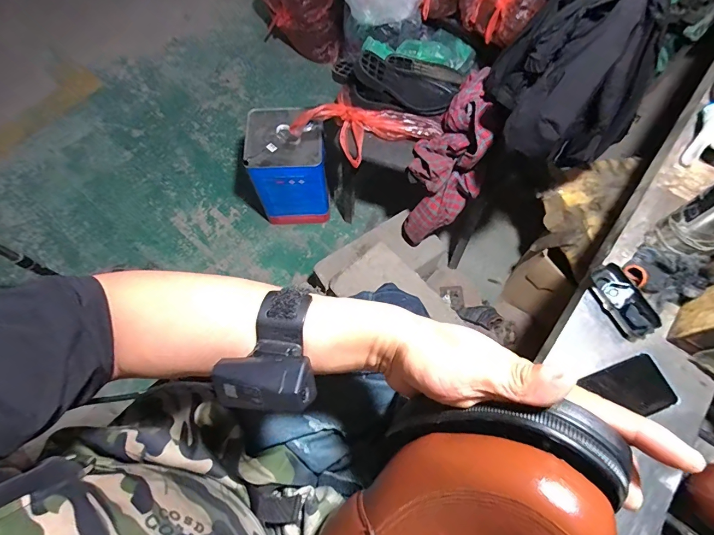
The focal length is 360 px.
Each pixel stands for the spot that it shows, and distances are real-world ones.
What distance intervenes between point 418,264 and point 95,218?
1.211 m

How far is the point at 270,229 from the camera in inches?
53.64

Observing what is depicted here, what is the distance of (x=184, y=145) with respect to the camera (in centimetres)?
151.7

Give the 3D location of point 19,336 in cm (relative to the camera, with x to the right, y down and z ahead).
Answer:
(-20.5, 4.2, 22.3)

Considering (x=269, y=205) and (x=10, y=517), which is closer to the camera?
(x=10, y=517)

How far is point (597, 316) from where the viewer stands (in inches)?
21.77

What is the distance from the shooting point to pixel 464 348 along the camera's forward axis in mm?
225

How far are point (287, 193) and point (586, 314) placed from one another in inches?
36.33

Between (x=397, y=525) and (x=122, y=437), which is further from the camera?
(x=122, y=437)

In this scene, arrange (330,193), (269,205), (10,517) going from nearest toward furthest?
(10,517)
(269,205)
(330,193)

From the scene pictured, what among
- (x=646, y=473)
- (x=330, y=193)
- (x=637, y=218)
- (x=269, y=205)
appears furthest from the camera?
(x=330, y=193)

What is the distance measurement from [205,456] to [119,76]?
1.914 m

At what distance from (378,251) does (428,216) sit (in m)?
0.171

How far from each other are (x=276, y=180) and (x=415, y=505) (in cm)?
103.4

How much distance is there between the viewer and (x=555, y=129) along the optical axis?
61.5 centimetres

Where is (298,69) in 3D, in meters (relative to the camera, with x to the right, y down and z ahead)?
(-0.279, -0.942, 1.717)

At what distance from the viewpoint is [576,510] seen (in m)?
0.179

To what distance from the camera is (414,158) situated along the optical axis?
0.941 m

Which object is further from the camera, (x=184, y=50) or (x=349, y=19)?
(x=184, y=50)

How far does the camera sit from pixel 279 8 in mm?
1527

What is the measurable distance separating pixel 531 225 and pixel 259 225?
3.327 feet

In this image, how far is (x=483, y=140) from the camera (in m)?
0.836

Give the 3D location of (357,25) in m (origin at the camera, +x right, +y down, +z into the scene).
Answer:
(0.001, -0.875, 1.300)
